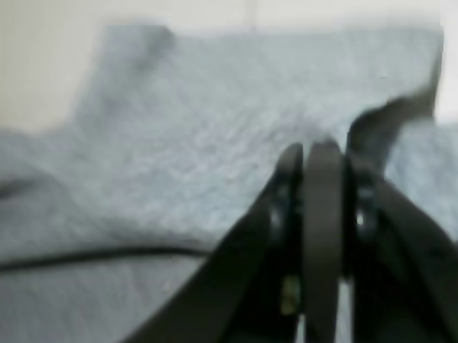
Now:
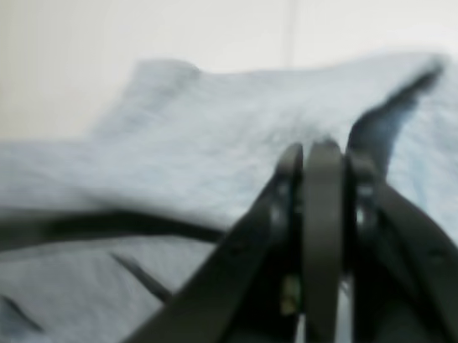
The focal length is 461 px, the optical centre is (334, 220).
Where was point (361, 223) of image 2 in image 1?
on the gripper
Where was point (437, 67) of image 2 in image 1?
hidden
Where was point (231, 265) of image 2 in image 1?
on the gripper
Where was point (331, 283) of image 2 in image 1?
on the gripper
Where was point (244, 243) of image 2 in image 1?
on the gripper
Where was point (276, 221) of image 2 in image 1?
on the gripper
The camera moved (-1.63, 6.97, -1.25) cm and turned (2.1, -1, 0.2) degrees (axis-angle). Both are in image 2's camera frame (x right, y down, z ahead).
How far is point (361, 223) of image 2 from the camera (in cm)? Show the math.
Same point in image 1: it moves with the camera, so can't triangulate
Estimated depth ≈ 9.1 cm
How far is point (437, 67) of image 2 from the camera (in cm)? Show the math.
Same point in image 1: hidden, so can't triangulate
Estimated depth ≈ 19.0 cm
